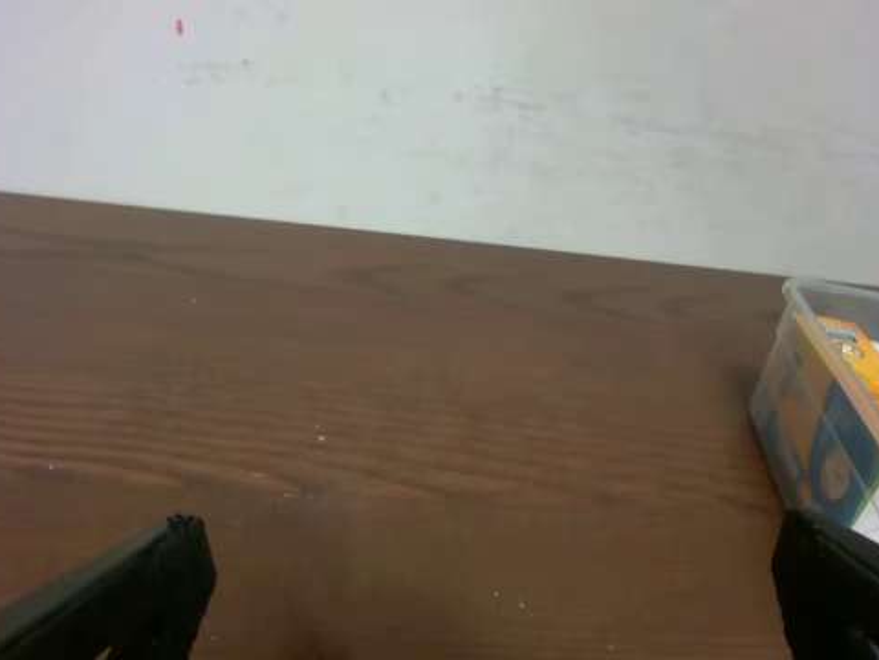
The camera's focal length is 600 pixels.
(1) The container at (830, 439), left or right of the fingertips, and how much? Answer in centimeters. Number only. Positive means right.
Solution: 19.0
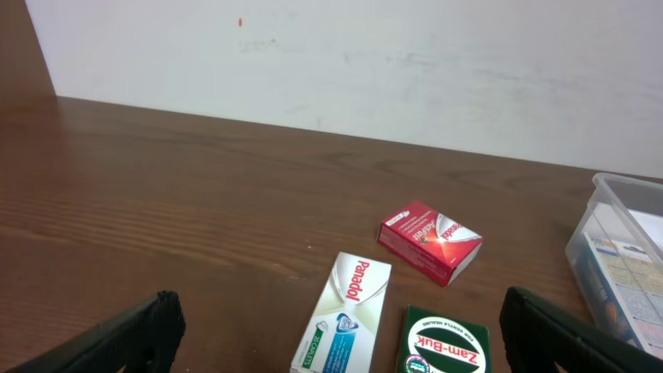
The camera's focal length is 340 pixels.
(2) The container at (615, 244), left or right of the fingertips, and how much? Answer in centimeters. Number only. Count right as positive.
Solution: 25.6
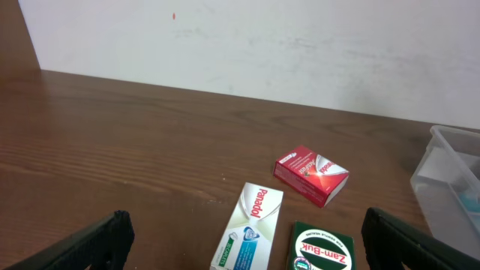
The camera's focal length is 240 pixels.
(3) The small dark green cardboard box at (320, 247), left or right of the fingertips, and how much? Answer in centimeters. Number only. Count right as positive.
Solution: 8.2
